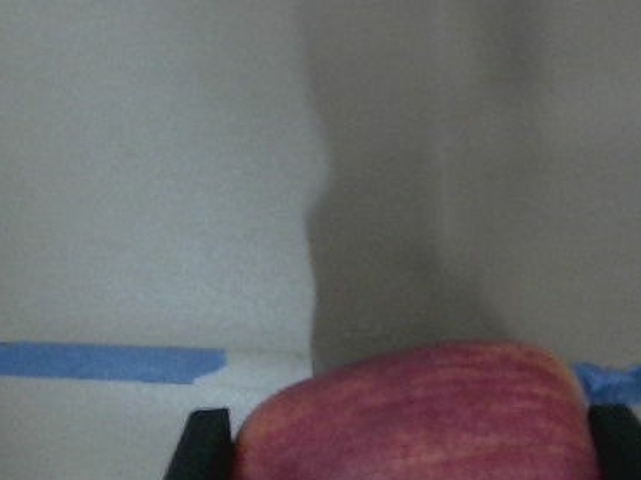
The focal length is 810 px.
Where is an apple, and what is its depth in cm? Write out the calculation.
Pixel: (438, 456)
Opposite edges: (235, 456), (594, 456)
Size in the image = 594 - 235 = 359 px
True size ≈ 6.1 cm
Distance = focal length * true size / size in the image = 810 * 6.1 / 359 = 13.8 cm
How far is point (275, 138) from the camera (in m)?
0.165
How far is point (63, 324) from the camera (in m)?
0.190
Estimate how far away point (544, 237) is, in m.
0.162
